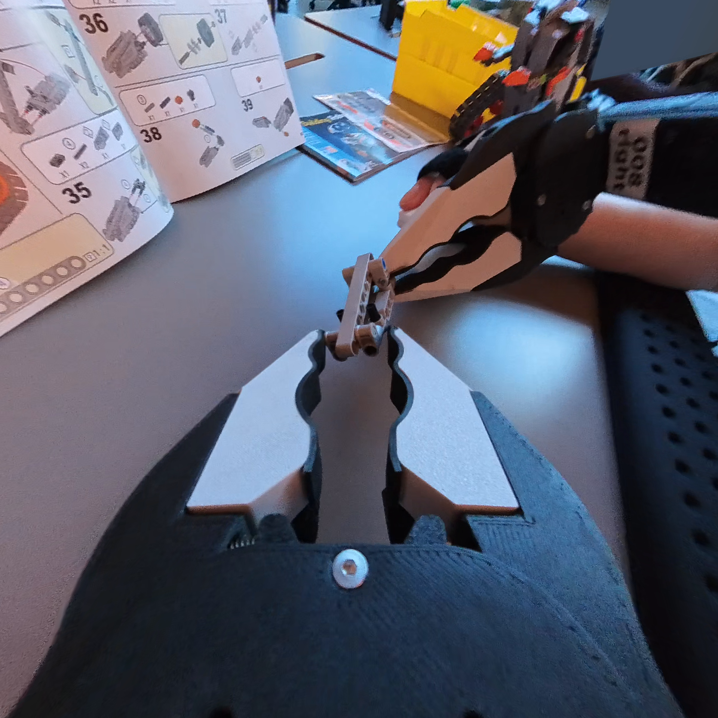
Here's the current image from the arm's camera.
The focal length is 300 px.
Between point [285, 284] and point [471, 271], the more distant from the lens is point [285, 284].
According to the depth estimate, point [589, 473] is 197 mm from the camera.
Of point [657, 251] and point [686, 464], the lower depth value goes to point [686, 464].
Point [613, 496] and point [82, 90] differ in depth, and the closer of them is point [82, 90].
